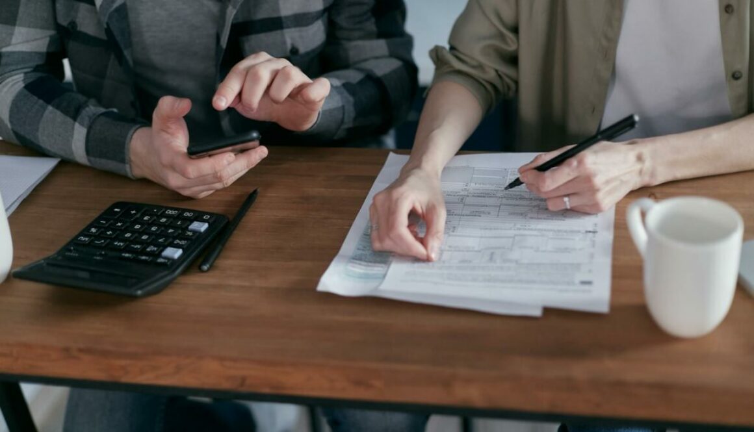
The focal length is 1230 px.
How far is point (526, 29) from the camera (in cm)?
136.1
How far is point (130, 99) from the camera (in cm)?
152.8
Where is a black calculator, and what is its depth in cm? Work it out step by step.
Location: (129, 250)
Edge pixels: (14, 276), (227, 221)
Span in pixels = √((227 - 14)² + (276 - 221)²) = 220 px
Physical span ≈ 20.3 cm
Depth = focal length × physical span / span in pixels = 1230 × 20.3 / 220 = 113.5 cm
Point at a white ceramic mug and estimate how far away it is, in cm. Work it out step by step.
Location: (688, 260)
Edge pixels: (680, 198), (697, 336)
Span in pixels = √((697 - 680)² + (336 - 198)²) = 139 px
Physical span ≈ 10.9 cm
Depth = focal length × physical span / span in pixels = 1230 × 10.9 / 139 = 96.5 cm
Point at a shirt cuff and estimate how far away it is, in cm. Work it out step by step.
Location: (111, 142)
Edge pixels: (109, 170), (113, 111)
Span in pixels = √((113 - 109)² + (170 - 111)²) = 59 px
Physical span ≈ 6.5 cm
Depth = focal length × physical span / span in pixels = 1230 × 6.5 / 59 = 135.5 cm
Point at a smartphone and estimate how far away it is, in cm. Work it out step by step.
Location: (224, 145)
Edge pixels: (188, 151), (260, 137)
Span in pixels = √((260 - 188)² + (151 - 137)²) = 73 px
Physical span ≈ 7.3 cm
Depth = focal length × physical span / span in pixels = 1230 × 7.3 / 73 = 123.0 cm
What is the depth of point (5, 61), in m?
1.427
